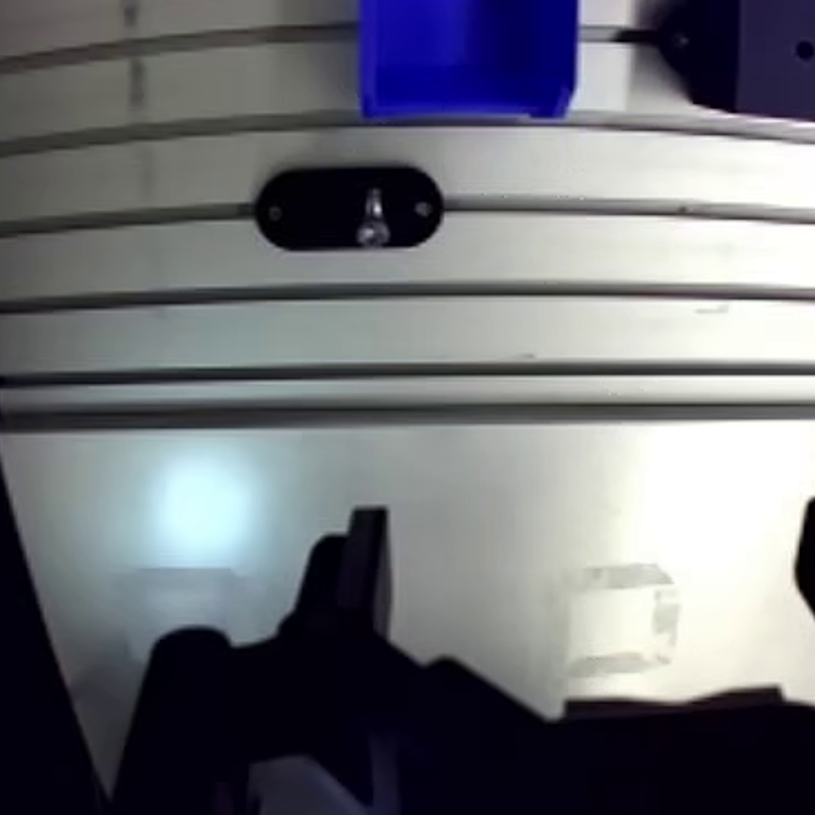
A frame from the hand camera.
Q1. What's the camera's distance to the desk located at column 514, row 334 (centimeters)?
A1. 50.4 centimeters

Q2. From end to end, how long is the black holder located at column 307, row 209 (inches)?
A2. 4.1 inches

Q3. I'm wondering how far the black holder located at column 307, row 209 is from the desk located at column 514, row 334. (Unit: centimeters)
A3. 14.2 centimeters

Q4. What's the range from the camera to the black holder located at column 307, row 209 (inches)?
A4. 18.0 inches

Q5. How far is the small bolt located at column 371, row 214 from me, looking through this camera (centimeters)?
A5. 43.4 centimeters

